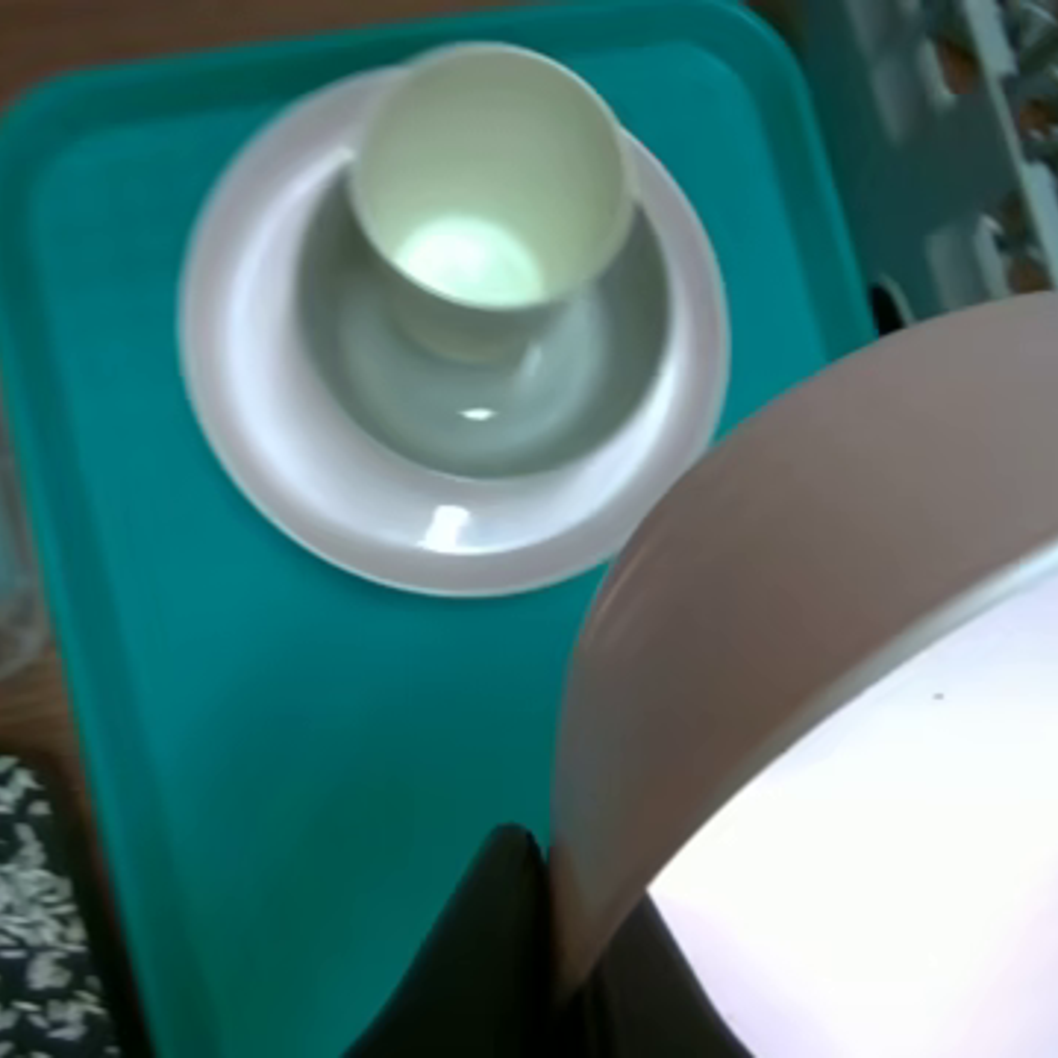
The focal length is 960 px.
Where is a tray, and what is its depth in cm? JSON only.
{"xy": [318, 709], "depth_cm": 32.5}
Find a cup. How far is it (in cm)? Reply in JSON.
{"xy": [486, 177], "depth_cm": 26.5}
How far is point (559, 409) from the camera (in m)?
0.339
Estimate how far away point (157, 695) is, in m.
0.316
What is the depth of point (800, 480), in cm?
8.4
